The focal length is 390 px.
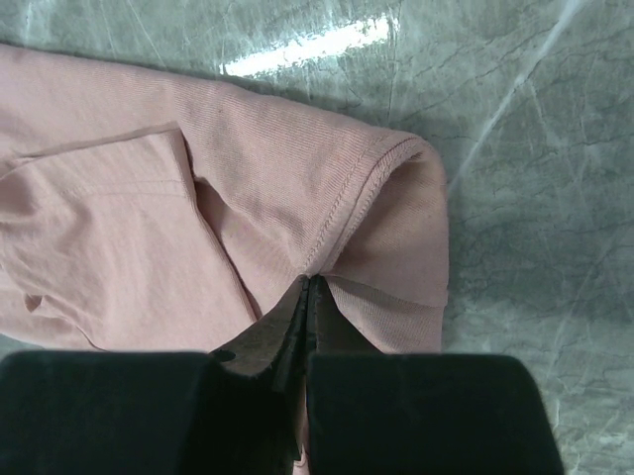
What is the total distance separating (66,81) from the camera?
175 mm

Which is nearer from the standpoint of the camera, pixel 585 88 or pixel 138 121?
pixel 585 88

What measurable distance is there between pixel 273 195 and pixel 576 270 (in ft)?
0.337

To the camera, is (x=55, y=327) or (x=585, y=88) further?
(x=55, y=327)

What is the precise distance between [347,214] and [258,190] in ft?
0.137

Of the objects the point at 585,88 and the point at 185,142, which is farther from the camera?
the point at 185,142

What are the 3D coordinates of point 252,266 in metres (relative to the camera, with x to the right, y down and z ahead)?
(-0.032, 0.014, 0.171)

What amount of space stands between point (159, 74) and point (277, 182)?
0.214 ft

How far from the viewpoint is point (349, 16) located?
112 millimetres

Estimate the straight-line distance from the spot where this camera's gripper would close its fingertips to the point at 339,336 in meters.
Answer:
0.063

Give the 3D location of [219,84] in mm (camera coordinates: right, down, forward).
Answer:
(-38, -55, 140)

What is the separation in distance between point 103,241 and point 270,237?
0.128 metres

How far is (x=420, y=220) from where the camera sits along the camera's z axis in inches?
5.00

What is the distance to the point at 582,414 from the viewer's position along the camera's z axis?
14.0 cm

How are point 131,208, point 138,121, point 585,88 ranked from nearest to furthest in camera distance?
point 585,88 → point 138,121 → point 131,208

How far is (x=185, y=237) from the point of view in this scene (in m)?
0.187

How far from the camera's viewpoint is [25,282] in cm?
26.8

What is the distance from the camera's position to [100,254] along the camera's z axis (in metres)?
0.234

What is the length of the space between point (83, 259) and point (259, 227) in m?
0.154

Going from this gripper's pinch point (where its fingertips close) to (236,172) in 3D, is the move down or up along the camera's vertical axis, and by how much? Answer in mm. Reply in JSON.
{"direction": "up", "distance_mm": 43}

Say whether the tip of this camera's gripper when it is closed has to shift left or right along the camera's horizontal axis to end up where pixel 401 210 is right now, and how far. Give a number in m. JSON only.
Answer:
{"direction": "right", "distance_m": 0.030}

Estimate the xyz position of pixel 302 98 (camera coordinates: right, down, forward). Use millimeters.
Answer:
(-8, -46, 131)

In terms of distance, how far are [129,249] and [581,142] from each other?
21.3 centimetres

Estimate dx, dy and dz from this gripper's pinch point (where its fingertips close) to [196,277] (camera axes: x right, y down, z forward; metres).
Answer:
(-0.060, 0.003, 0.048)

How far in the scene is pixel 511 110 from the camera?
0.343 ft

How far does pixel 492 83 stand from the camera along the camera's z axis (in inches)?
4.07

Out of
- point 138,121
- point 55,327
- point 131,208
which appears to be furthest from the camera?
point 55,327
